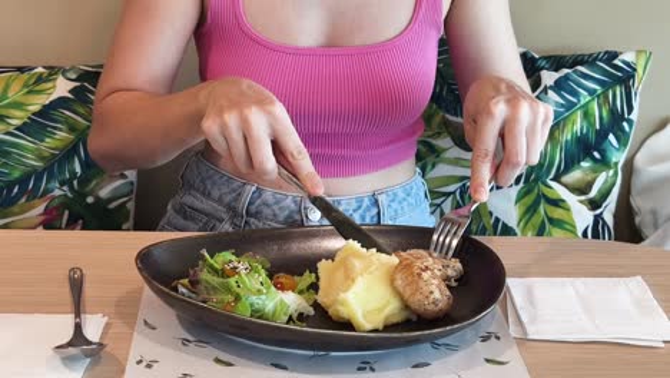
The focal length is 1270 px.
<question>Range to the spoon in cm? A rough figure will do.</question>
<answer>103 centimetres</answer>
<question>Compare the fork with the spot at pixel column 390, row 129: which one is closer to the camera?</question>
<answer>the fork</answer>
<question>Along the viewing direction, how far away is the tropical leaf print cushion at column 563, row 158 in cm? A rough figure will do.</question>
<answer>172 centimetres</answer>
<question>Depth to the mashed potato, please. In cm, please. A rough figure will do.</question>
<answer>105 centimetres</answer>
<question>Which object lies further away from the lens, the knife or the spot at pixel column 33, row 36?</question>
<answer>the spot at pixel column 33, row 36</answer>
